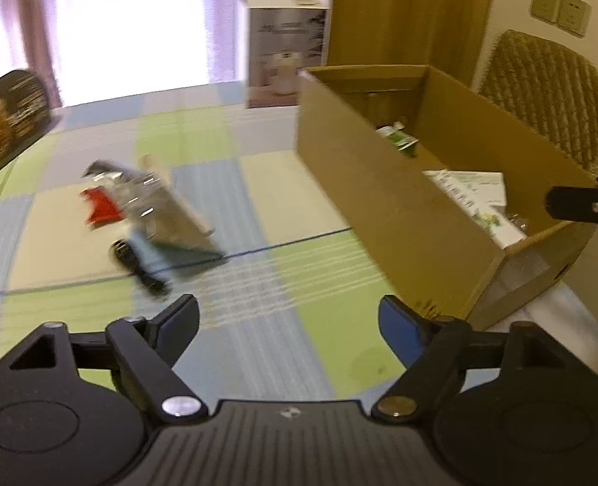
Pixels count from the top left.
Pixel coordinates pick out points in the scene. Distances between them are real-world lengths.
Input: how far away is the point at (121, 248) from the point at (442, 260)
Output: 29.9 centimetres
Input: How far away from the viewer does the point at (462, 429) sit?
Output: 5.4 centimetres
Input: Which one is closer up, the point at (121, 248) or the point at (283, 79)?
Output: the point at (121, 248)
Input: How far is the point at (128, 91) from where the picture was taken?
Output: 130.8 centimetres
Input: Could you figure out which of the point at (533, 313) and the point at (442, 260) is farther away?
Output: the point at (533, 313)
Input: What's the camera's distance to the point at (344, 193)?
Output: 40.0 centimetres
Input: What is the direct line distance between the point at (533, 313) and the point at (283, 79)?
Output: 51.3 centimetres
